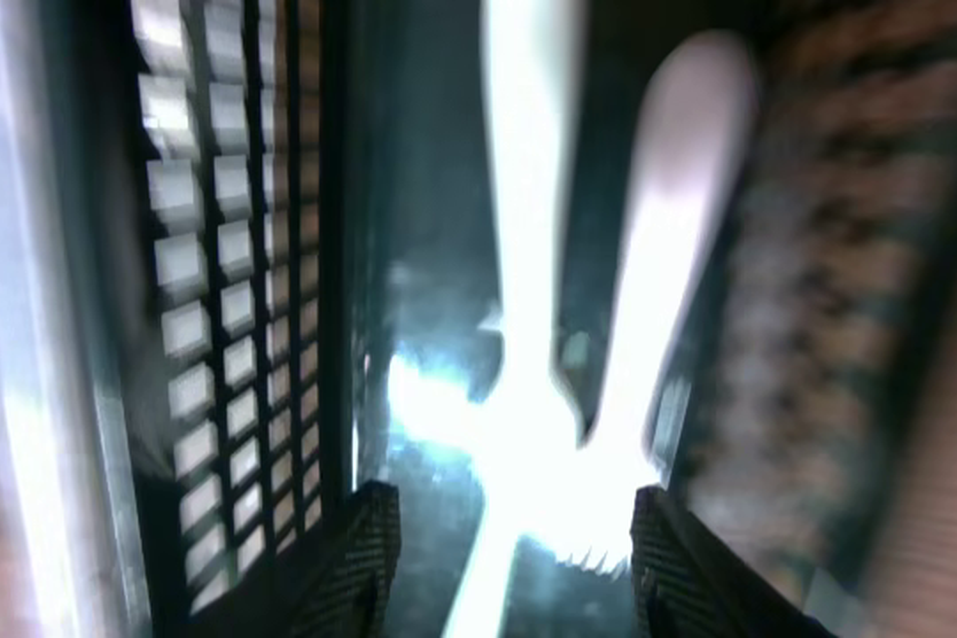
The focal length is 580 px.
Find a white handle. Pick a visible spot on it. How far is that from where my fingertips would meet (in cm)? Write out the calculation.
Where the fingertips would meet: pixel (511, 528), depth ≈ 9.5 cm
White handle: pixel (700, 89), depth ≈ 14.3 cm
Ahead = object depth - fingertip depth = 14.3 - 9.5 = 4.8 cm
Right of the fingertips ≈ 4.7 cm
Down from the fingertips ≈ -9.2 cm
Distance = √(ahead² + right² + down²) = √(4.8² + 4.7² + (-9.2)²) = 11.4 cm
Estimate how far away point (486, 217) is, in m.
0.16
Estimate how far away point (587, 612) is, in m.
0.19
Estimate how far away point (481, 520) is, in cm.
18.6
